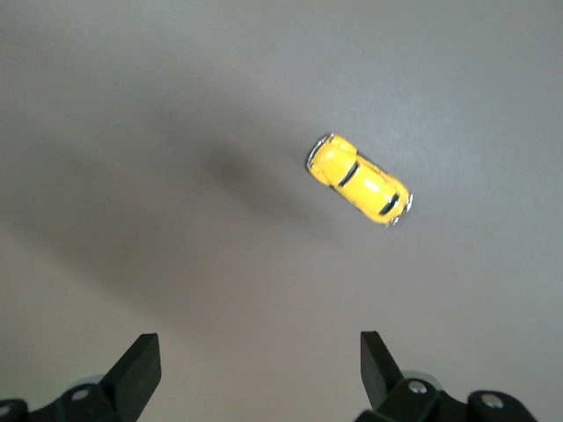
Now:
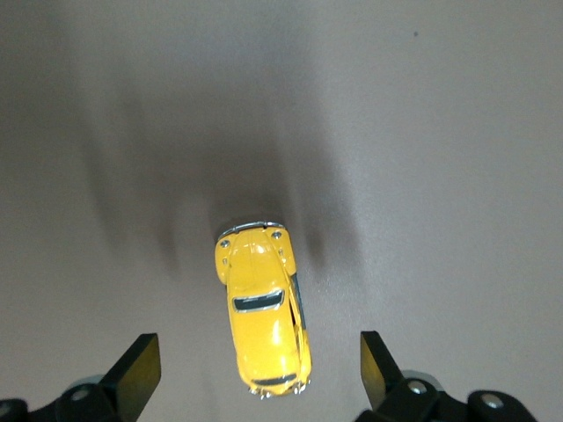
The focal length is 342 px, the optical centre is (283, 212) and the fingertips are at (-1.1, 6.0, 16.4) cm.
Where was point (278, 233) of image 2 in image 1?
[331, 138]
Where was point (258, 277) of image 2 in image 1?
[339, 166]
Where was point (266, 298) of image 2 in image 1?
[351, 171]
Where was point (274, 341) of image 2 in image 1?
[373, 189]
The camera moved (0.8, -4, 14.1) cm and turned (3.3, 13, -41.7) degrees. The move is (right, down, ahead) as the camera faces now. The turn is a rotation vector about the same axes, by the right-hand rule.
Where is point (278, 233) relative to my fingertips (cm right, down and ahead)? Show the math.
In image 1: (331, 138)
Lens distortion: small
Without the rotation = (331, 138) rotated by (-3.3, -13, 41.7) degrees = (289, 181)
Shift in y = 181 - 233 = -52 px
Pixels from centre = 181 - 212 = -31 px
Depth = (focal length * move down - pixels from centre * move ahead) / shift = (342 * (-4) - (-31) * 14.1) / (-52) = (-1368 - (-437.1)) / (-52) = -930.9 / (-52) = 17.9 cm
Right of the camera = (x - centre x) * depth / focal length = (278 - 283) * 17.9 / 342 = -0.3 cm
Down from the camera = (y - centre y) * depth / focal length = (233 - 212) * 17.9 / 342 = 1.1 cm
Offset = (right, down, depth) - fingertips = (-0.3, 1.1, 17.9) - (-1.1, 6.0, 16.4) = (0.8, -4.9, 1.5) cm
Is that point where the fingertips would close? no
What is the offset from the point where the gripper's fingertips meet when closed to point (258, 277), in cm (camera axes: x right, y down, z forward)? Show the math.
In image 1: (339, 166)
Lens distortion: small
Without the rotation = (339, 166) rotated by (-3.3, -13, 41.7) degrees = (277, 206)
Shift in y = 206 - 277 = -71 px
Pixels from centre = 206 - 212 = -6 px
Depth = (focal length * move down - pixels from centre * move ahead) / shift = (342 * (-4) - (-6) * 14.1) / (-71) = (-1368 - (-84.6)) / (-71) = -1283.4 / (-71) = 18.1 cm
Right of the camera = (x - centre x) * depth / focal length = (258 - 283) * 18.1 / 342 = -1.3 cm
Down from the camera = (y - centre y) * depth / focal length = (277 - 212) * 18.1 / 342 = 3.4 cm
Offset = (right, down, depth) - fingertips = (-1.3, 3.4, 18.1) - (-1.1, 6.0, 16.4) = (-0.2, -2.6, 1.7) cm
Is that point where the fingertips would close? no
